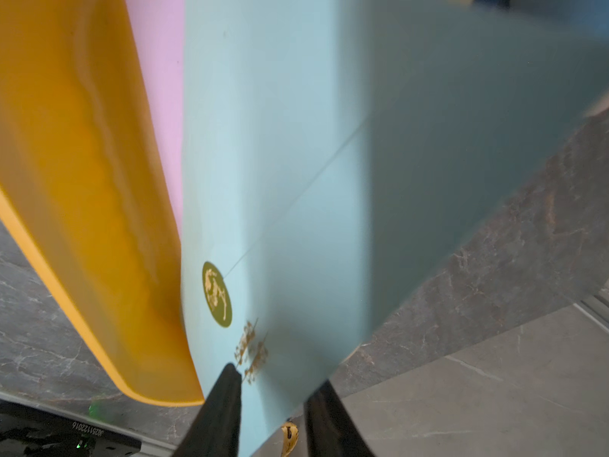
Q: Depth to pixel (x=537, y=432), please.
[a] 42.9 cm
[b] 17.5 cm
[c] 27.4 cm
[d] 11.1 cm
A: a
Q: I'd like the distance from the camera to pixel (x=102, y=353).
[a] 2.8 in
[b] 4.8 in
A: b
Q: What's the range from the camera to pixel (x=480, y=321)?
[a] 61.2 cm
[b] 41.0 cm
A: b
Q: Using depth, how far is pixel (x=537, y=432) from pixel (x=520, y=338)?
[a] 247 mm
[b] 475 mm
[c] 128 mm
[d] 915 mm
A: c
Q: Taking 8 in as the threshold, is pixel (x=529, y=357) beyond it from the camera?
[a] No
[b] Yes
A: b
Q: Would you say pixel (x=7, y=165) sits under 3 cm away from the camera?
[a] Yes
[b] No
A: b
